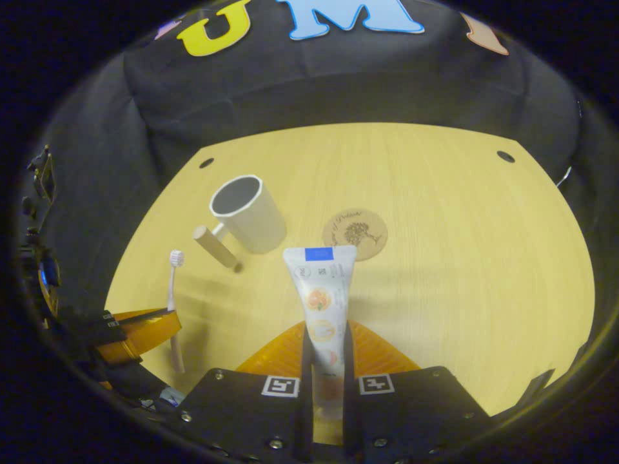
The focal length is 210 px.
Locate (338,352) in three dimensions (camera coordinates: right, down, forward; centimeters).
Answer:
(1.7, 8.4, 10.7)

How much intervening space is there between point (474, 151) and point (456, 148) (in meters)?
0.052

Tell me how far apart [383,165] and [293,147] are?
25.6 centimetres

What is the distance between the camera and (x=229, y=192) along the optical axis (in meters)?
0.278

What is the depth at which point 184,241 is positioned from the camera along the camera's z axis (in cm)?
38.5

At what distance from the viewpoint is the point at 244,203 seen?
0.306 metres

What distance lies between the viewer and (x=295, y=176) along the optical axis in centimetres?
42.6

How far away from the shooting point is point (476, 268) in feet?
0.679

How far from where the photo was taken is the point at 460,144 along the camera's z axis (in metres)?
0.377

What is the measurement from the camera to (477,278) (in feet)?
0.652

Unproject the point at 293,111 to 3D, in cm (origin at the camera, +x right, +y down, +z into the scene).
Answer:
(-5.8, -43.1, 54.9)

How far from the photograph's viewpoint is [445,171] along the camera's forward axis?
33.1 centimetres

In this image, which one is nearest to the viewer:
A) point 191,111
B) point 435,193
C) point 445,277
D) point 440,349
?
point 440,349

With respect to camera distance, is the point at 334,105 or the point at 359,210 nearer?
the point at 359,210

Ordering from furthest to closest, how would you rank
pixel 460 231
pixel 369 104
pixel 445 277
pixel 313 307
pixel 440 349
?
pixel 369 104 > pixel 460 231 > pixel 445 277 > pixel 440 349 > pixel 313 307

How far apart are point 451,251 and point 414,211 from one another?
0.093m

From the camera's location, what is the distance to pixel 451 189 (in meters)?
0.300

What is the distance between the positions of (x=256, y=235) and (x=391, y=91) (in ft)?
1.746

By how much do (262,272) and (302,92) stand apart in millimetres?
570

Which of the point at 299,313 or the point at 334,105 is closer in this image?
the point at 299,313

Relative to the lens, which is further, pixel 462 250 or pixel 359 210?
pixel 359 210

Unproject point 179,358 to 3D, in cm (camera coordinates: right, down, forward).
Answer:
(-15.9, 16.5, 16.2)

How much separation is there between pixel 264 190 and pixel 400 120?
48.9cm
